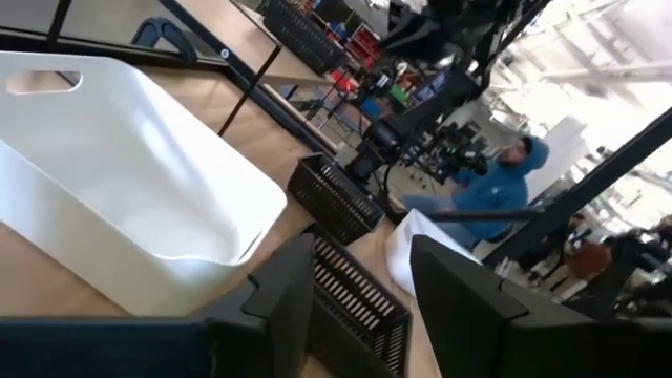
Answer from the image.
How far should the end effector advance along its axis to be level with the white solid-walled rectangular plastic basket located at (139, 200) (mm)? approximately 184 millimetres
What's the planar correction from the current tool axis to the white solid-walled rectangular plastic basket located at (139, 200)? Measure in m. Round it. 0.19 metres to the left, 0.05 metres down
